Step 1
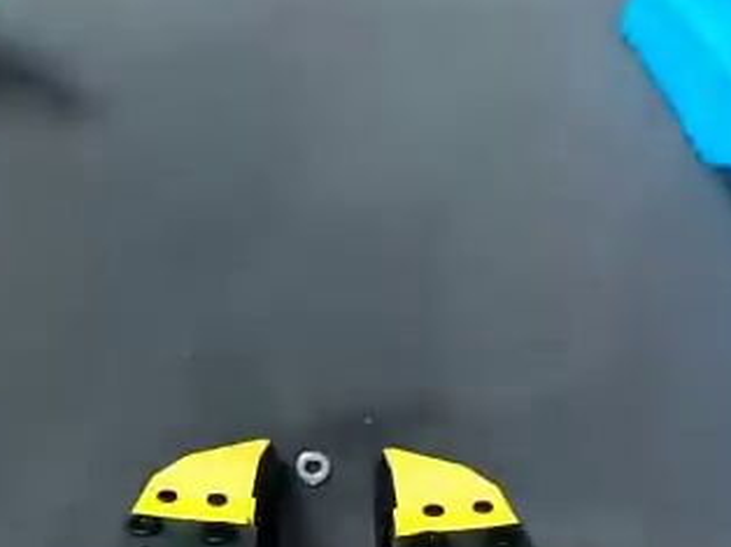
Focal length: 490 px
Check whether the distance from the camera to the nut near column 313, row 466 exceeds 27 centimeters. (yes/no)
no
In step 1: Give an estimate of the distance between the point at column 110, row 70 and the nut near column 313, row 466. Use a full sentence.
Between the point at column 110, row 70 and the nut near column 313, row 466, the distance is 17.4 centimeters.
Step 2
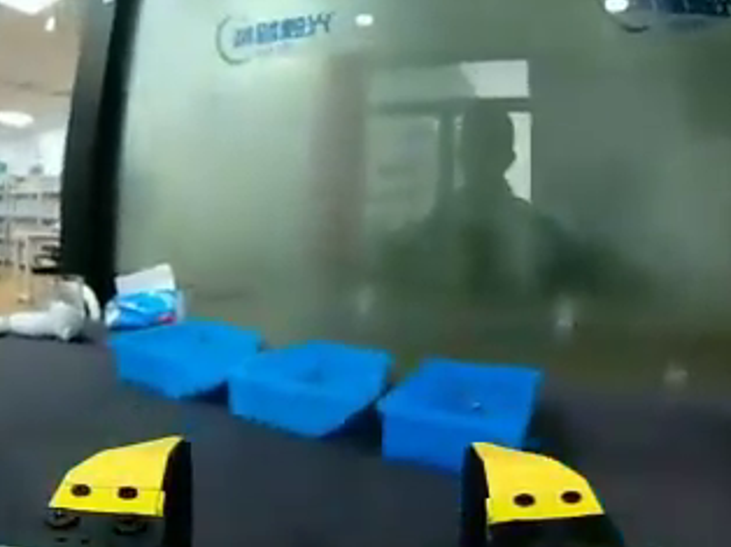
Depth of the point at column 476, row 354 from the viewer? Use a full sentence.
In this image, the depth of the point at column 476, row 354 is roughly 66.8 centimeters.
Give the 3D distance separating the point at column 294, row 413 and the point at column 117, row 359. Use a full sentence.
A string stretched from the point at column 294, row 413 to the point at column 117, row 359 would measure 24.1 centimeters.
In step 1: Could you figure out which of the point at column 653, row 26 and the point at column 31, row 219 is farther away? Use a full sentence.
Comparing the point at column 31, row 219 and the point at column 653, row 26, the more distant object is the point at column 653, row 26.
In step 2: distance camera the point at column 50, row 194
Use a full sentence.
The camera sees the point at column 50, row 194 at a depth of 132.1 centimeters.
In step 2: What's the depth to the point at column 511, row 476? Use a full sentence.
The point at column 511, row 476 appears at a camera distance of 8.9 centimeters.
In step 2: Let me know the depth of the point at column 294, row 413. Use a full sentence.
The camera sees the point at column 294, row 413 at a depth of 44.8 centimeters.
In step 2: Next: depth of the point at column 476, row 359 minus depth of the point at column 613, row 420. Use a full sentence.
Along the optical axis, the point at column 476, row 359 is offset behind the point at column 613, row 420 by 19.5 centimeters.
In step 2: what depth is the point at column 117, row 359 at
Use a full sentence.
The camera's distance to the point at column 117, row 359 comes out to 52.9 centimeters.
